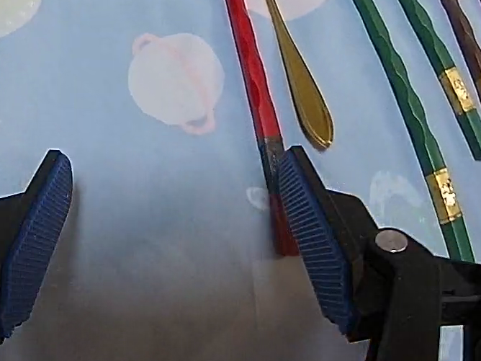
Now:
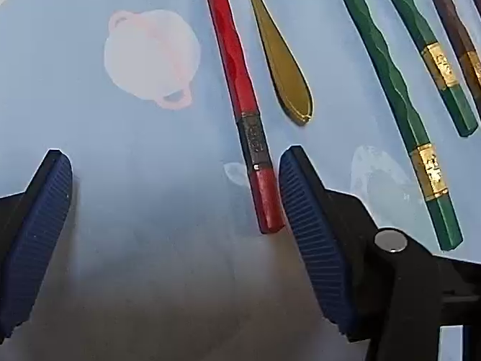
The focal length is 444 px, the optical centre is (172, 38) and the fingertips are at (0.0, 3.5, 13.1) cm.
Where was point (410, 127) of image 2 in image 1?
[426, 152]
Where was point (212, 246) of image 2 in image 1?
[229, 264]
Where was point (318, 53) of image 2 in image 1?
[339, 79]
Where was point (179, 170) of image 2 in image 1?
[201, 193]
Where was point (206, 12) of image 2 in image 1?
[229, 36]
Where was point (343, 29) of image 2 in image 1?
[363, 54]
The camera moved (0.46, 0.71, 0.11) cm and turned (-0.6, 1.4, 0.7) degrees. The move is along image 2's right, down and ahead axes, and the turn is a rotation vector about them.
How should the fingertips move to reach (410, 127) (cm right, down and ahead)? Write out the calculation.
In image 1: (426, 152)
Lens distortion: too large to triangulate
Estimated depth: about 14.2 cm
Right of the camera: about 8.6 cm
Down from the camera: about 3.2 cm
Offset = (right, down, depth) - fingertips = (8.6, 3.2, 14.2) - (0.0, 3.5, 13.1) = (8.6, -0.3, 1.1) cm
If I closed now, would that point be between the fingertips? no
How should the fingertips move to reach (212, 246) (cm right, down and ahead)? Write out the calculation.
In image 1: (229, 264)
Lens distortion: too large to triangulate
Estimated depth: about 12.5 cm
Right of the camera: about 1.2 cm
Down from the camera: about 6.4 cm
Offset = (right, down, depth) - fingertips = (1.2, 6.4, 12.5) - (0.0, 3.5, 13.1) = (1.2, 2.9, -0.6) cm
If I closed now, would that point be between the fingertips? no
